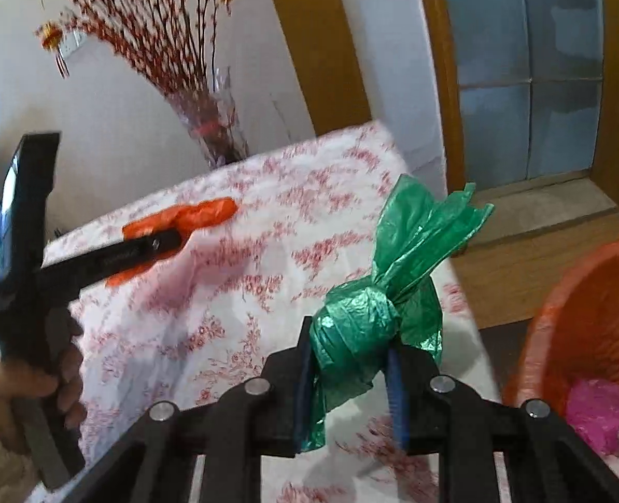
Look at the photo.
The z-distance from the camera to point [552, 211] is 44 in.
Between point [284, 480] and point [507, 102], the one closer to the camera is point [284, 480].
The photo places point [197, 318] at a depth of 10 in.
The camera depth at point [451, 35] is 25 in.
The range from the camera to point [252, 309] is 9 in.
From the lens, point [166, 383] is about 8 in away.
